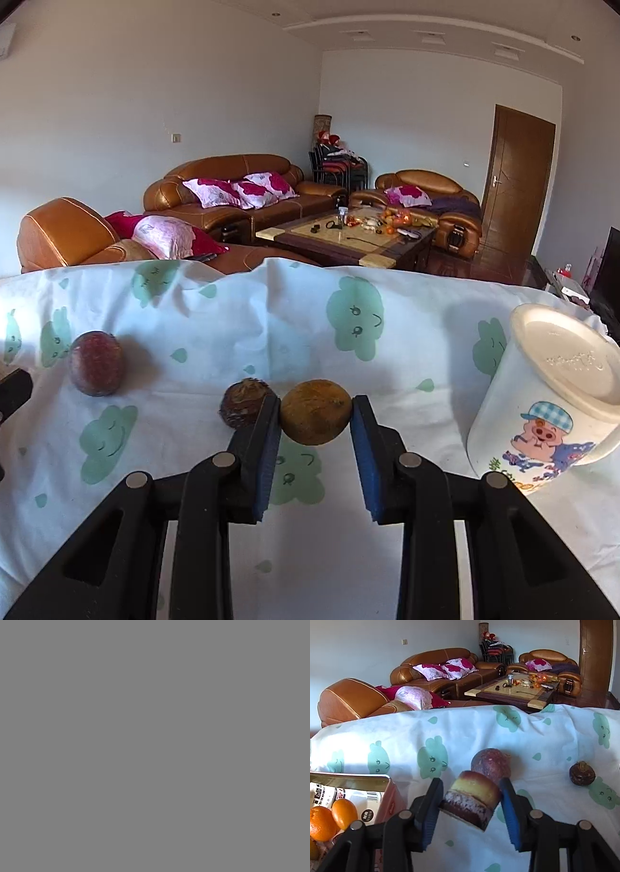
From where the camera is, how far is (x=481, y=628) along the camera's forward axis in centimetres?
368.2

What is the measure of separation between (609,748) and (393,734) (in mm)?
358

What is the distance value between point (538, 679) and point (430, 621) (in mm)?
2270

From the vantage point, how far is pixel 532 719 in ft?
0.770

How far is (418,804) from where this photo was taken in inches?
3.46

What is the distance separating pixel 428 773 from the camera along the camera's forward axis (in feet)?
0.744

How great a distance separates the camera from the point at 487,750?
19.8 centimetres

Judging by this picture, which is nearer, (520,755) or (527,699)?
(520,755)

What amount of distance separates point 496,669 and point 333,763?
3306 millimetres

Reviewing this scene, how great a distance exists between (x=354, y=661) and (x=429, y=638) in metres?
1.512

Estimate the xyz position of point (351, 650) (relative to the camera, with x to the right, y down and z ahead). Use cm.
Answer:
(-153.4, -125.3, 160.8)

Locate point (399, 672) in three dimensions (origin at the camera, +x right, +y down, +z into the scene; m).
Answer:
(-0.964, -1.061, 2.163)

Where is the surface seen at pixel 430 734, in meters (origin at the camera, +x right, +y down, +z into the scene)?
(-0.049, -0.016, 0.237)

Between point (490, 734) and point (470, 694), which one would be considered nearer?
point (490, 734)

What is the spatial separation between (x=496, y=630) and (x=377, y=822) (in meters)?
4.701

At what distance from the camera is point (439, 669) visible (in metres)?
2.207

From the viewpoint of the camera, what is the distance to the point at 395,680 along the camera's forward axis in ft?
7.231

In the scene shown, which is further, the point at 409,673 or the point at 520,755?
the point at 409,673

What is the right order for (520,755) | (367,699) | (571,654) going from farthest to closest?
1. (571,654)
2. (367,699)
3. (520,755)

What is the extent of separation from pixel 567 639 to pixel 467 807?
4414 millimetres

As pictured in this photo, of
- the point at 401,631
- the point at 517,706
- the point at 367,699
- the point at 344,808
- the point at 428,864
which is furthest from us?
the point at 401,631

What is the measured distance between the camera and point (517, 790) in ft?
0.654

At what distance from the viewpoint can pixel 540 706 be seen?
4.067 feet
